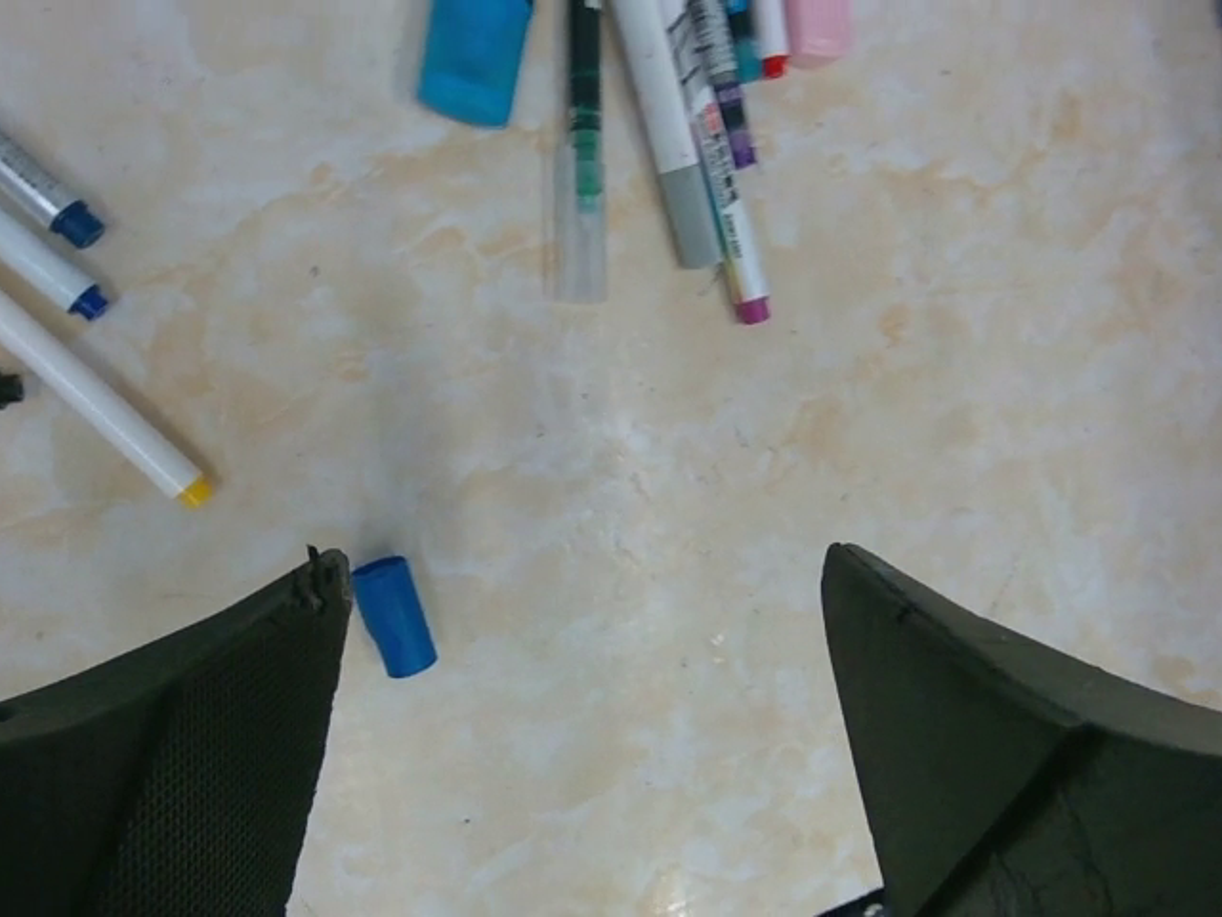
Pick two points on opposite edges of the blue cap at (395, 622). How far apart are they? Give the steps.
Physical size ~ 3.3 cm
Edge pixels: (375, 561), (413, 676)
Size in the image = sqrt((413 - 375)**2 + (676 - 561)**2) = 121 px
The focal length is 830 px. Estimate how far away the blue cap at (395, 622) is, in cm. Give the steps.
Depth = focal length * physical size / size in the image = 830 * 3.3 / 121 = 22.6 cm
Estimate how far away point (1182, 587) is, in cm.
35.5
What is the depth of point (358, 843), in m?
0.24
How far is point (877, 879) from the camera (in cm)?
30.7
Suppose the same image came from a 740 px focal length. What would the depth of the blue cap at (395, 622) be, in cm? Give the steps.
Depth = focal length * physical size / size in the image = 740 * 3.3 / 121 = 20.2 cm
